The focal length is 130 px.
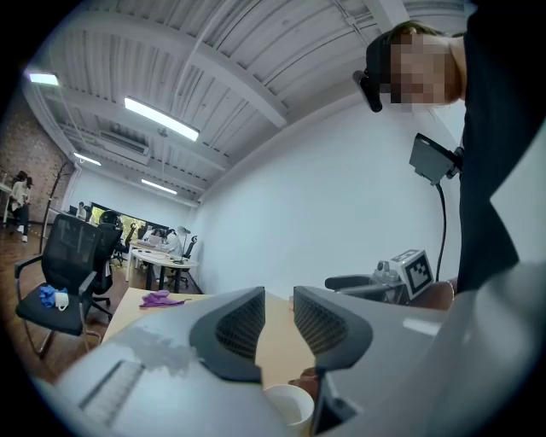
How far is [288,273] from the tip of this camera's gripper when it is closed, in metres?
0.96

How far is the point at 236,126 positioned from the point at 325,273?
235.7 cm

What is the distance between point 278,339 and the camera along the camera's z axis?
0.41 m

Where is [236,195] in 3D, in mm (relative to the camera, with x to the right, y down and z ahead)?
(-630, -398, 2050)

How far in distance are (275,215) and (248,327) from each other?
1.20 metres

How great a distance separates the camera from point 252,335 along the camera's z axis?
0.09 meters

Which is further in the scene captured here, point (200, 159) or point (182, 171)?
point (182, 171)

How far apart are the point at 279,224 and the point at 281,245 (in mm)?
196

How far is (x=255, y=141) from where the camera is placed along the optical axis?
77.31 inches

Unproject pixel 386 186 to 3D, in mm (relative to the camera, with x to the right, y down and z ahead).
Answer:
(691, -209, 641)

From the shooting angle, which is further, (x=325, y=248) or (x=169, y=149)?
(x=169, y=149)

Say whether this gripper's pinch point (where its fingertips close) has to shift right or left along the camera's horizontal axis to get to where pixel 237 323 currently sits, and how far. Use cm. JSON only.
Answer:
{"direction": "left", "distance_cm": 3.3}

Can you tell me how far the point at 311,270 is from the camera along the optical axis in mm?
858

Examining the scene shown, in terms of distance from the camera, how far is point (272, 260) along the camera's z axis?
3.751 ft

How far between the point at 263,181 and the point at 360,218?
1.22m

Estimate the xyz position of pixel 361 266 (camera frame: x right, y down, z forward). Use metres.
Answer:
(0.504, 0.274, 0.645)

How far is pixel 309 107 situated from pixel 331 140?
2.023 ft

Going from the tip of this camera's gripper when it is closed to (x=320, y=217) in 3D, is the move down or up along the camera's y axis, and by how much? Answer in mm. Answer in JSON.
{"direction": "up", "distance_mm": 74}

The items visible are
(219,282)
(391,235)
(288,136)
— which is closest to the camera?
(391,235)

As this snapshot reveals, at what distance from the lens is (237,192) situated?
2.06m

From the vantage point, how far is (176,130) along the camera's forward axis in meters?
1.19

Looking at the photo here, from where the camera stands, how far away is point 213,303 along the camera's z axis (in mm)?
74

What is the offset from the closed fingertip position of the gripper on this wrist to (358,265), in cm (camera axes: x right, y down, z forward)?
(48.5, 21.3, 54.8)

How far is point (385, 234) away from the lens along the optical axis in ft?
1.96

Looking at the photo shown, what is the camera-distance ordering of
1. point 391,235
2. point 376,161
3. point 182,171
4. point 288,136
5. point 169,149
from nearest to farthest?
point 391,235
point 376,161
point 288,136
point 169,149
point 182,171

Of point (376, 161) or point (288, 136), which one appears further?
point (288, 136)

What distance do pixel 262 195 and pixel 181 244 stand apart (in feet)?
7.82
